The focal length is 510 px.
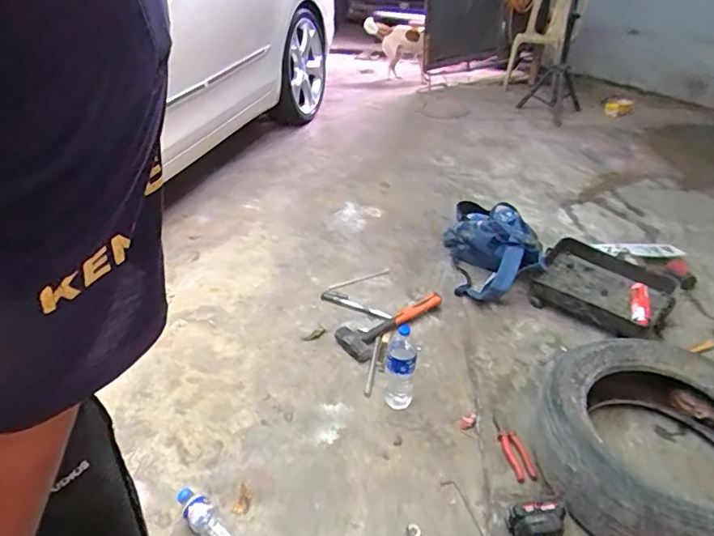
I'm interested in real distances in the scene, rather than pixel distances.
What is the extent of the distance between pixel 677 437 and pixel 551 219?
1216 mm

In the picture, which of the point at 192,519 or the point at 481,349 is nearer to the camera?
the point at 192,519

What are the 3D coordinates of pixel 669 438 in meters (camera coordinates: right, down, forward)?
(0.798, 0.436, 1.317)

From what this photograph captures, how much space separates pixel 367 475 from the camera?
120.2 cm

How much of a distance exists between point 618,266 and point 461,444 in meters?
1.078

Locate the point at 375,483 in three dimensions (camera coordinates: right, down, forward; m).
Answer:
(0.042, 0.493, 1.176)

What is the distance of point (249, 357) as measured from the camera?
4.936 ft

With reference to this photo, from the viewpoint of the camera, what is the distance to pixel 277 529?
1087mm

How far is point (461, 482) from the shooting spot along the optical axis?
118.4 cm

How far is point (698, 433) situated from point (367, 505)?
35.44 inches

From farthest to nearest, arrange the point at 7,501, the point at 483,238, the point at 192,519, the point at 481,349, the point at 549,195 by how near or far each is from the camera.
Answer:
the point at 549,195
the point at 483,238
the point at 481,349
the point at 192,519
the point at 7,501

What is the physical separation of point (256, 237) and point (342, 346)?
73.6cm

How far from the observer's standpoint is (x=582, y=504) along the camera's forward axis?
1.038 m

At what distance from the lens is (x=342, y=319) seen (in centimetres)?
163.1

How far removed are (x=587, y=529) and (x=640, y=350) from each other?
1.646ft

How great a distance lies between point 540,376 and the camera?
1504 millimetres

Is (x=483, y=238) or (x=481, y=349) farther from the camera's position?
(x=483, y=238)

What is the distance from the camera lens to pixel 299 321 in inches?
63.85

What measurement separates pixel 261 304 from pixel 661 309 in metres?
1.350

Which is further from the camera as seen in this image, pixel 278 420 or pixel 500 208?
pixel 500 208

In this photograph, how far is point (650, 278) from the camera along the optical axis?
1.864 m

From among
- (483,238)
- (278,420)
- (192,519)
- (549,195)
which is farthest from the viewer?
(549,195)

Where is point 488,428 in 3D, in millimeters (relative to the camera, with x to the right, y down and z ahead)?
(334, 408, 1305)
